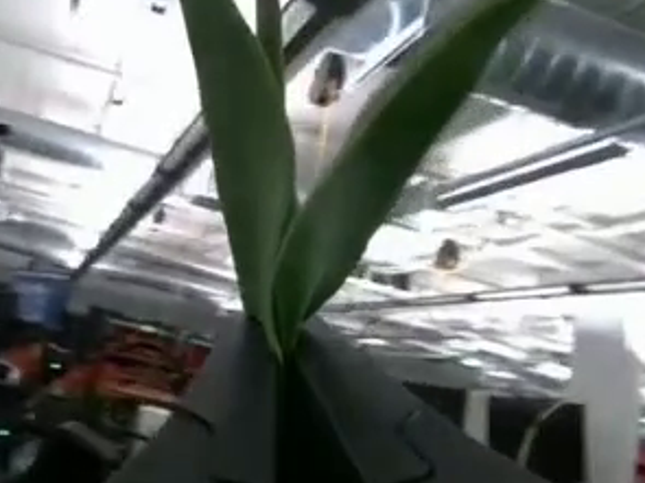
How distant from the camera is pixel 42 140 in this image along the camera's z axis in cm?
498.2

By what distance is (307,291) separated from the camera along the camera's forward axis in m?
0.10

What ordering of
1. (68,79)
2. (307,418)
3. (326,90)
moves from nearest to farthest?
(307,418) < (326,90) < (68,79)

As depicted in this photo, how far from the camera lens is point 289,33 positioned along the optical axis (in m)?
2.30

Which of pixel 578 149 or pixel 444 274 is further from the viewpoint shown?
pixel 444 274

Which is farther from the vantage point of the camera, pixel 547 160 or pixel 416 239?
pixel 416 239

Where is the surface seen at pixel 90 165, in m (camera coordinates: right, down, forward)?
(-1.727, -0.573, 5.096)

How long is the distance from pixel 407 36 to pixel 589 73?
0.77 metres

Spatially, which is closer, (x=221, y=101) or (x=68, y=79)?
(x=221, y=101)

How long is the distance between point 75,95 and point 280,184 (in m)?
4.94

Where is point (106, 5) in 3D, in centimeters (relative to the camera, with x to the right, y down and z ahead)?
(-116.3, -127.6, 367.5)

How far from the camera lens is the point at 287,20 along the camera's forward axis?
2235 mm

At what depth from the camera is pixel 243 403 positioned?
7.5cm

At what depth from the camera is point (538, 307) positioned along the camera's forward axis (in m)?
5.52

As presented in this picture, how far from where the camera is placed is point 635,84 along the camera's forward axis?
315.1 cm

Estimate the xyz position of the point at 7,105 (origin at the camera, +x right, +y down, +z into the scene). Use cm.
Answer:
(-228.0, -99.0, 484.4)

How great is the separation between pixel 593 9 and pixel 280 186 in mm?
3363

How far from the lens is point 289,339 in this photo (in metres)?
0.09

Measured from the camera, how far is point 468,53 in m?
0.10

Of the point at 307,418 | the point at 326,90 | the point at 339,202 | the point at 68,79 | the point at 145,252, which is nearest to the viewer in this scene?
the point at 307,418

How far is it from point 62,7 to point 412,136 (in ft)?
13.34

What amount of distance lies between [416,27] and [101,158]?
3.02 m

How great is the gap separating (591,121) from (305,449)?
3.52 metres
